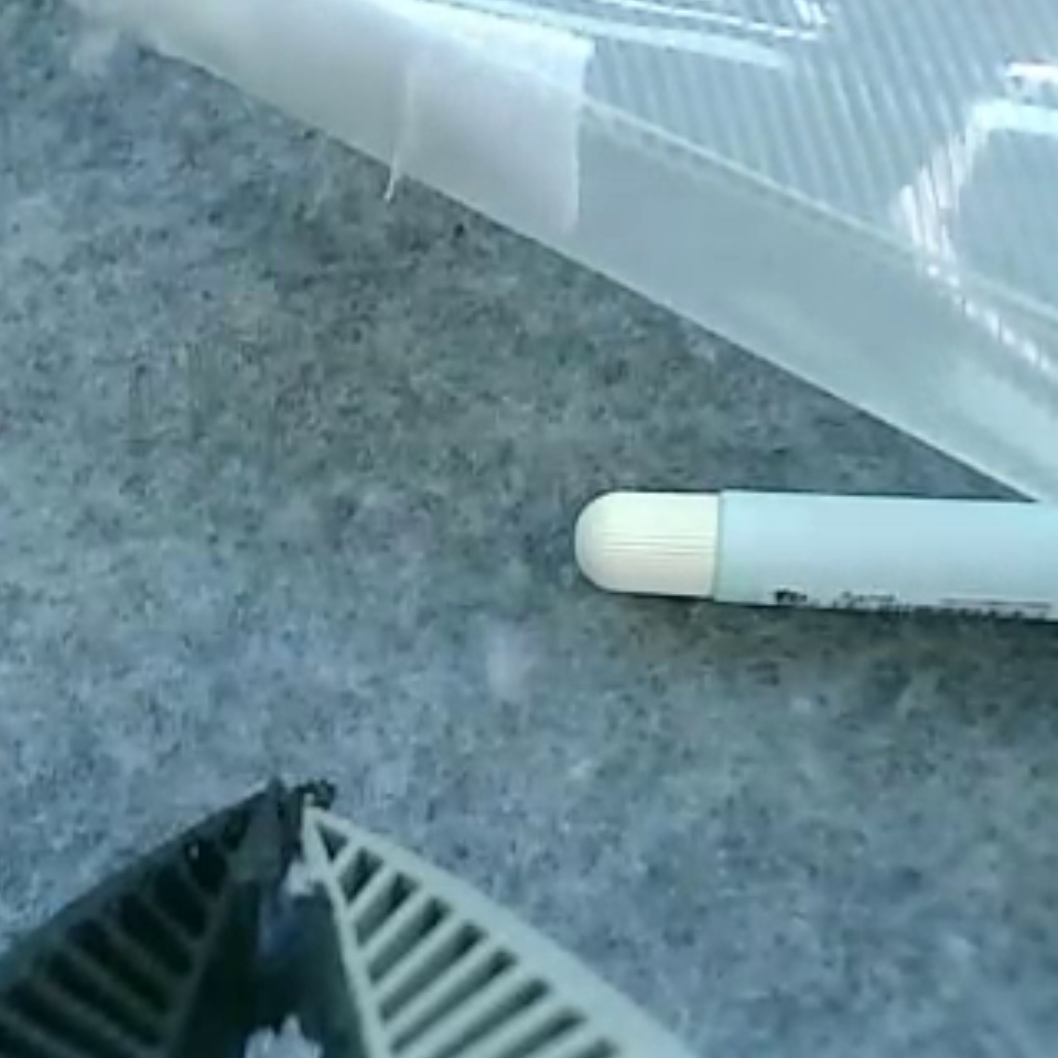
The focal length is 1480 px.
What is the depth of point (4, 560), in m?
0.198
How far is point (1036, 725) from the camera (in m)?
0.167
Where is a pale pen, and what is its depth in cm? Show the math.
Position in the image: (864, 563)
Endpoints: (919, 608), (925, 499)
Size in the image = √((925 - 919)² + (608 - 499)²) = 109 px
True size ≈ 1.3 cm
Distance from the camera = focal length × true size / size in the image = 1480 × 1.3 / 109 = 17.7 cm
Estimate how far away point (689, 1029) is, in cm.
16.0
